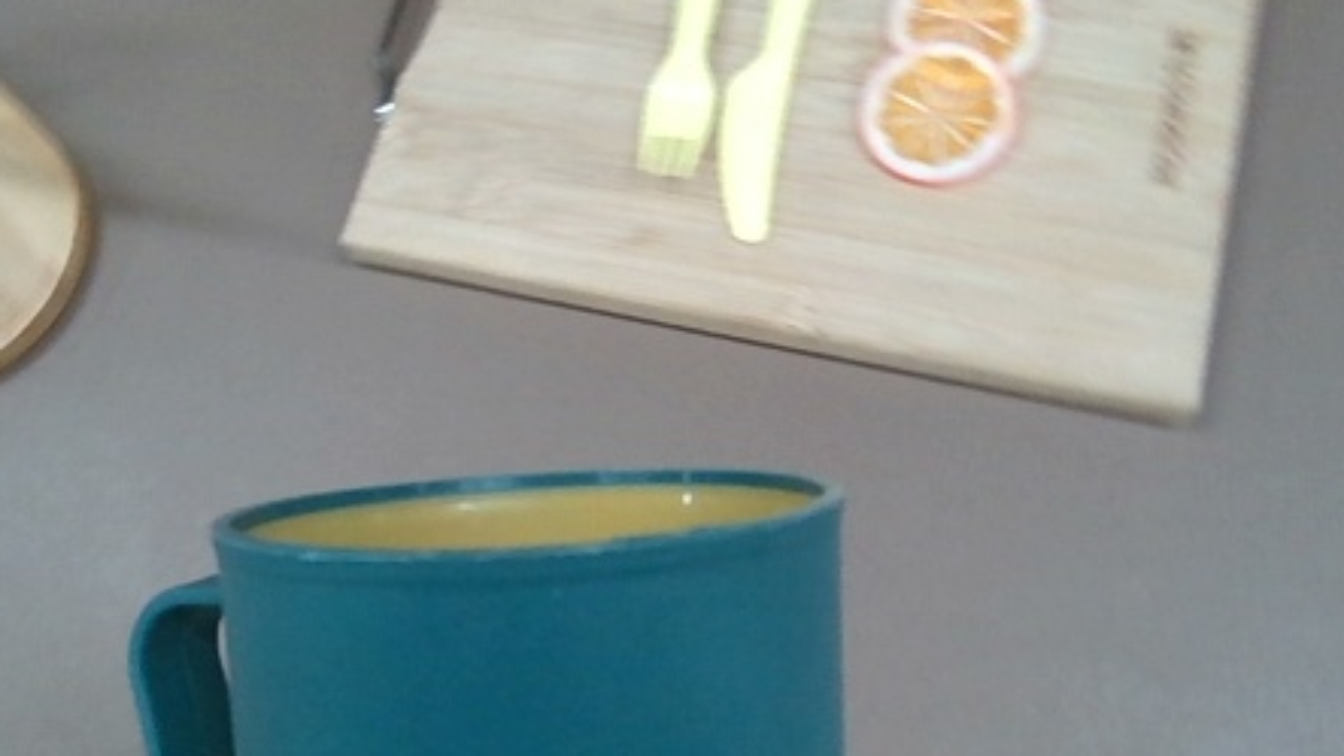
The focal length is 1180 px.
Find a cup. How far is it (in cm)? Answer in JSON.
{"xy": [508, 727], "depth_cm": 11.0}
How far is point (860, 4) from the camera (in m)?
0.47
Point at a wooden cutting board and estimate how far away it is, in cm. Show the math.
Pixel: (1054, 274)
Endpoints: (429, 28), (1236, 148)
Span in the image = √((1236 - 429)² + (148 - 28)²) = 816 px
Physical span ≈ 32.2 cm
Depth = focal length × physical span / span in the image = 1180 × 32.2 / 816 = 46.6 cm
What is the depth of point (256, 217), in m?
0.50
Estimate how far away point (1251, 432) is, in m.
0.42
